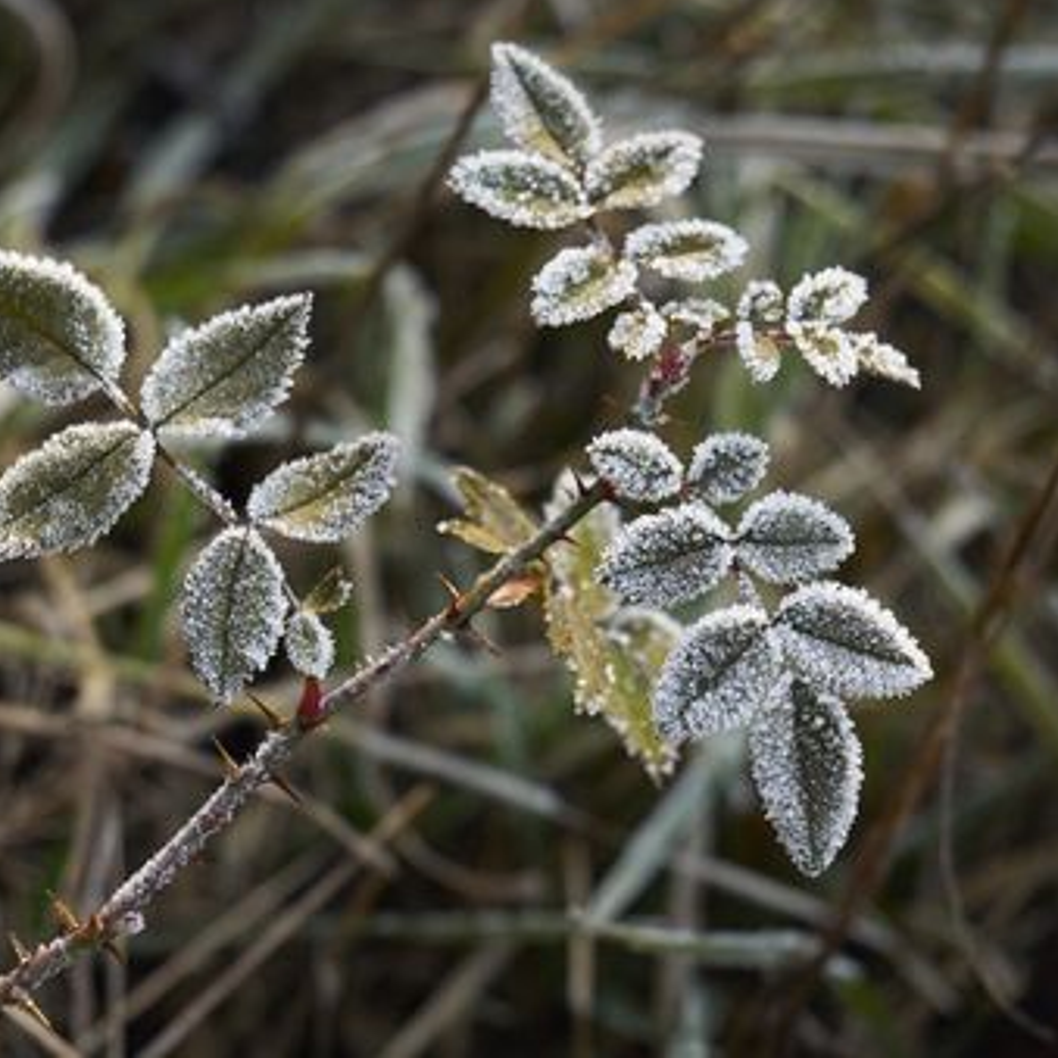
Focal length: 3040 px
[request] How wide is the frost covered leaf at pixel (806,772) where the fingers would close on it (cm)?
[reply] I'd say 1.1 centimetres.
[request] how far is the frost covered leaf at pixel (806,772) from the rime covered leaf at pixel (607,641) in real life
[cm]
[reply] roughly 5.1 centimetres
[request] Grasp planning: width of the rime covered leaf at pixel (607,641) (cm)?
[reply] My estimate is 1.3 centimetres.
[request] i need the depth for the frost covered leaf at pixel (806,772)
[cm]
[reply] Roughly 31.3 centimetres from the viewpoint.
